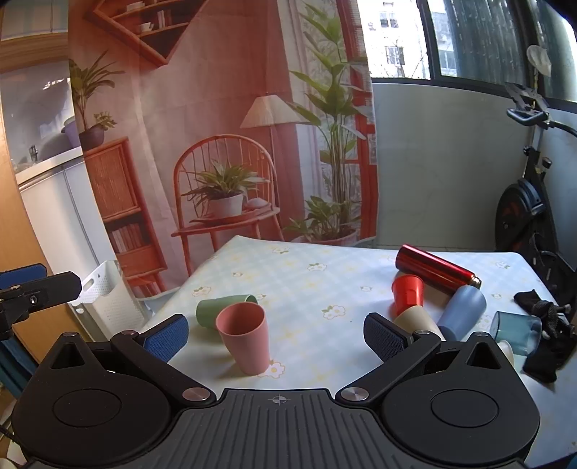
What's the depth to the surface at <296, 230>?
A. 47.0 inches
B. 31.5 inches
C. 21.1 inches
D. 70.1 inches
A
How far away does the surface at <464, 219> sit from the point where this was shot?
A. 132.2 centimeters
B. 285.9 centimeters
A
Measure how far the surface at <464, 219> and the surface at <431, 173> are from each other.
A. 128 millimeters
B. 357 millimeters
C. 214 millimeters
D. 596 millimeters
B
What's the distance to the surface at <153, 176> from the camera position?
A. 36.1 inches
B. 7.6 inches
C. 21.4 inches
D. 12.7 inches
A
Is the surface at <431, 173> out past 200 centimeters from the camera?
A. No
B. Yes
A
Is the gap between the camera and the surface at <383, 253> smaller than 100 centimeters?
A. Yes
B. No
A
